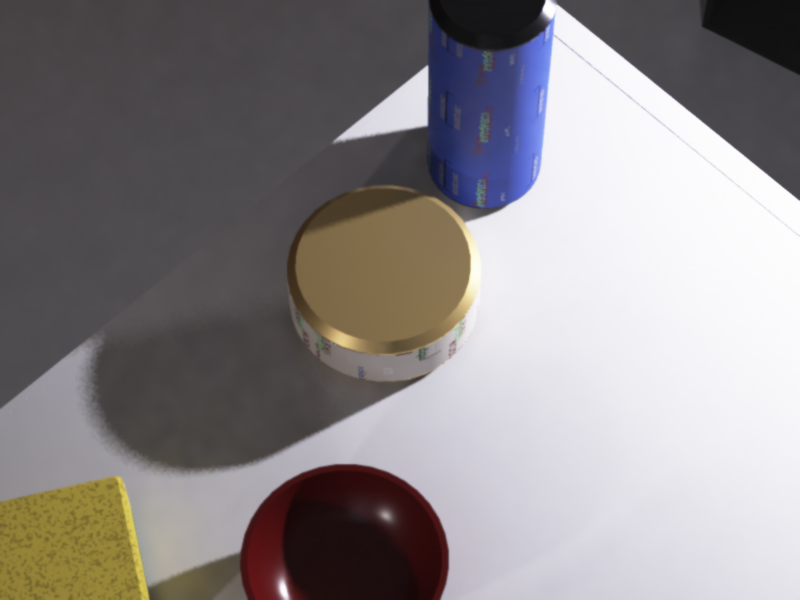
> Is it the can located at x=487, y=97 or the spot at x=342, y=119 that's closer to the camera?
The can located at x=487, y=97 is closer.
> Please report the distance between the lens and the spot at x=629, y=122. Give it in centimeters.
About 103.8 centimeters from the camera.
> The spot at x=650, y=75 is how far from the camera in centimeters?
Depth: 275.1 centimeters.
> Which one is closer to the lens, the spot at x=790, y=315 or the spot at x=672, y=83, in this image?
It's the spot at x=790, y=315.
